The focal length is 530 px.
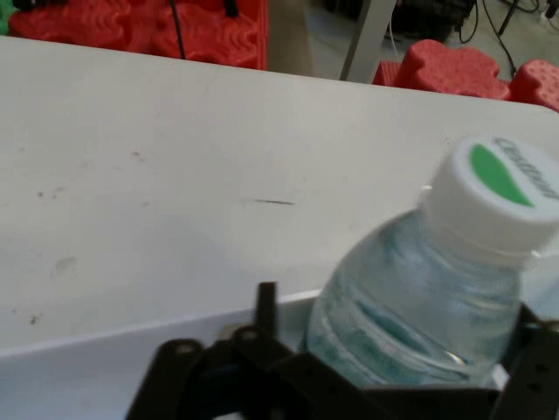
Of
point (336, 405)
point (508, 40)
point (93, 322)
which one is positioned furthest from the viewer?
point (508, 40)

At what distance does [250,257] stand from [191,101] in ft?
0.537

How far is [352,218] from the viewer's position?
37.7cm

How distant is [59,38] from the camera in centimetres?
56.3

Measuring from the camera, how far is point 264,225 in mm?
358

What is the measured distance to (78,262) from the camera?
1.031ft

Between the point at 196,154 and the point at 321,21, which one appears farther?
the point at 321,21

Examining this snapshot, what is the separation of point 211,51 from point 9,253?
0.348m

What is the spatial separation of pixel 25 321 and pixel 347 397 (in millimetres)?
234

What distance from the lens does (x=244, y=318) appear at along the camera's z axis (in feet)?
0.703

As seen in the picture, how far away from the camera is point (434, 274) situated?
0.141m

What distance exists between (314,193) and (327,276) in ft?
0.242

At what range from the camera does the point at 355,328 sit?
0.160m

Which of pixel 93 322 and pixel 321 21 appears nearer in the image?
pixel 93 322

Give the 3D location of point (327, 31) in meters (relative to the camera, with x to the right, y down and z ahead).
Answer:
(0.147, -0.555, 1.659)

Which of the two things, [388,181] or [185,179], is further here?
[388,181]

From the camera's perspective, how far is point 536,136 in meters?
0.489

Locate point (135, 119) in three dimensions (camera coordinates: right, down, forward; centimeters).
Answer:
(-11.1, -6.9, 40.7)

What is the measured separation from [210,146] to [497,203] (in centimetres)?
30.2

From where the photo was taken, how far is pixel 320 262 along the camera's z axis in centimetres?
34.4

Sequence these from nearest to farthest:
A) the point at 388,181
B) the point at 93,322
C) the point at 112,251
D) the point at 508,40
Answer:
the point at 93,322, the point at 112,251, the point at 388,181, the point at 508,40

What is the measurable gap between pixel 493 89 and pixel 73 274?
0.522 metres

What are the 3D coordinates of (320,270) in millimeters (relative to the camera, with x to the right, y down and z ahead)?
(26, 39, 340)
